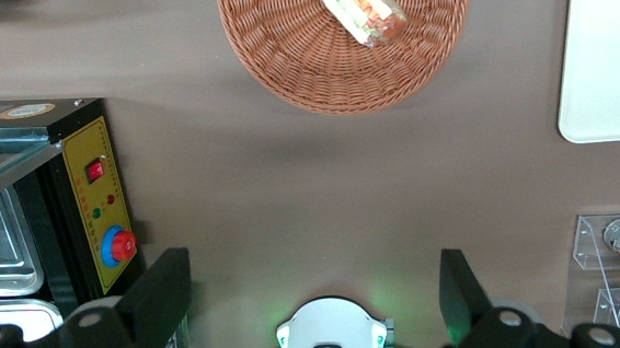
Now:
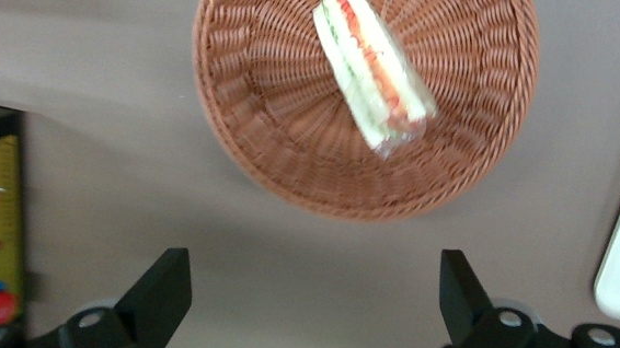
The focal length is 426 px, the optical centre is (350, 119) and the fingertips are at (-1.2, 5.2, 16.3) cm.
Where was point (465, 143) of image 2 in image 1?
[431, 37]
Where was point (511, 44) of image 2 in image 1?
out of view
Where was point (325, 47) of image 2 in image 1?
out of view
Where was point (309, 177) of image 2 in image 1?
[326, 90]
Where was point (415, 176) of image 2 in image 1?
[402, 70]
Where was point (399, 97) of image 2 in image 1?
[371, 5]
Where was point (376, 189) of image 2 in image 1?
[376, 87]
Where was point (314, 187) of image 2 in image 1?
[332, 95]
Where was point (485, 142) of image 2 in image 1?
[445, 31]
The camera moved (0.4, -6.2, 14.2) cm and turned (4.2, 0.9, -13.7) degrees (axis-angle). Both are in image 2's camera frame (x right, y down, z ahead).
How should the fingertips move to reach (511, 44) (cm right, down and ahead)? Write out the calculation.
Match in image 1: out of view, so can't triangulate
Depth ≈ 35.4 cm
Right of the camera = (x − centre x) × depth ÷ focal length = (511 − 350) × 35.4 ÷ 426 = 13.4 cm
Down from the camera = (y − centre y) × depth ÷ focal length = (44 − 119) × 35.4 ÷ 426 = -6.2 cm
From the fingertips = (right, down, depth) − fingertips = (13.4, -6.2, 35.4) − (-1.2, 5.2, 16.3) = (14.6, -11.4, 19.1) cm
If I closed now, would that point be between the fingertips? no
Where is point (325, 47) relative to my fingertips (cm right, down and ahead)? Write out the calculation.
Match in image 1: out of view, so can't triangulate
Depth ≈ 35.0 cm
Right of the camera = (x − centre x) × depth ÷ focal length = (325 − 350) × 35.0 ÷ 426 = -2.1 cm
Down from the camera = (y − centre y) × depth ÷ focal length = (47 − 119) × 35.0 ÷ 426 = -5.9 cm
From the fingertips = (right, down, depth) − fingertips = (-2.1, -5.9, 35.0) − (-1.2, 5.2, 16.3) = (-0.9, -11.1, 18.7) cm
If I closed now, would that point be between the fingertips? no
